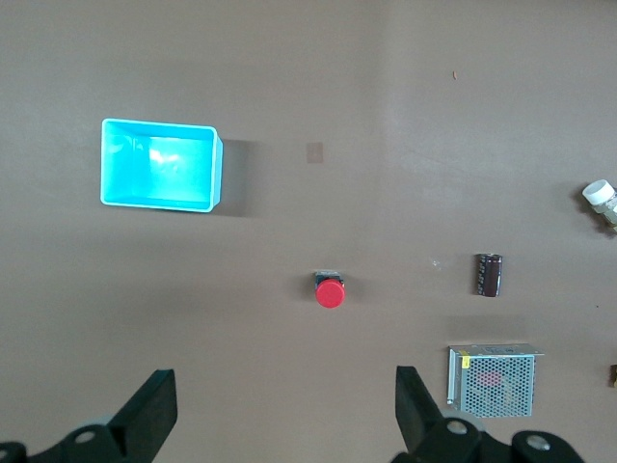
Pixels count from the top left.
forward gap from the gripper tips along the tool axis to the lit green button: no lit green button visible
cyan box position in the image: 217,174
